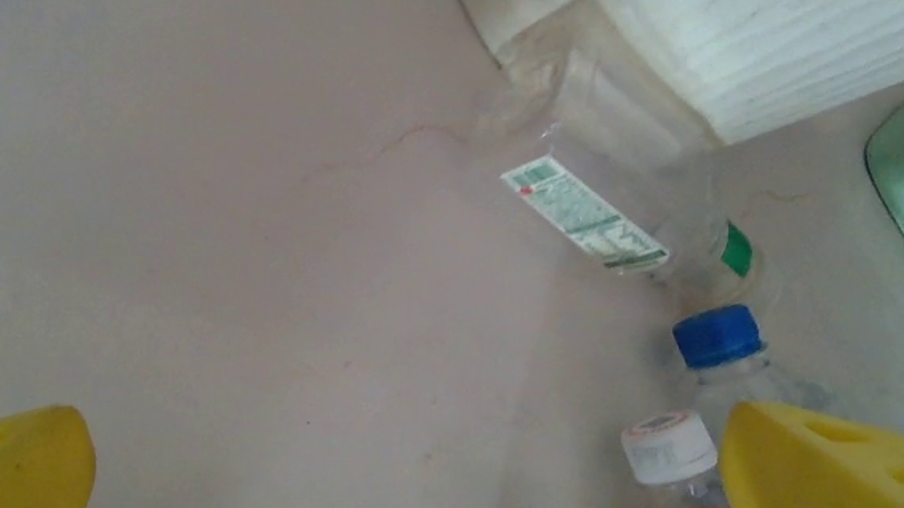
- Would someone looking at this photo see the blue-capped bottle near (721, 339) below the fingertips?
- No.
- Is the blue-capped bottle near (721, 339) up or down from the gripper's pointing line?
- The gripper should go down.
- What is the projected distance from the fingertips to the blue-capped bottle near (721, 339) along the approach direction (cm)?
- 13.9 cm or so.
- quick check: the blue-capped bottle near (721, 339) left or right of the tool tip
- Right, that's it.
